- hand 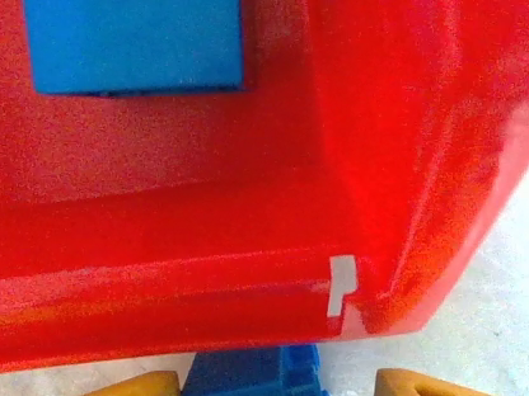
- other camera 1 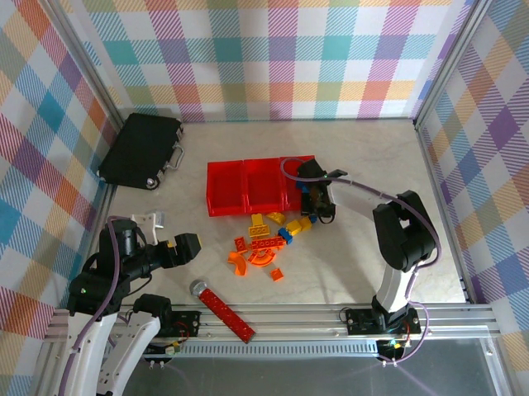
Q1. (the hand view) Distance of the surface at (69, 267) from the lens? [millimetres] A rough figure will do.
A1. 70mm

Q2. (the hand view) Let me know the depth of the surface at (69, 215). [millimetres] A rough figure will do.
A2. 98mm

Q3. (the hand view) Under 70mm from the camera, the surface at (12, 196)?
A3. nope

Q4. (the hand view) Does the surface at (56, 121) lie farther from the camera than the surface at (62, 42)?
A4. yep

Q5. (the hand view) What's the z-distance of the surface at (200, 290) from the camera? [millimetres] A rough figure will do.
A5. 68mm

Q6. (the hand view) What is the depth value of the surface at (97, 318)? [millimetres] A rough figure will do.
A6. 76mm

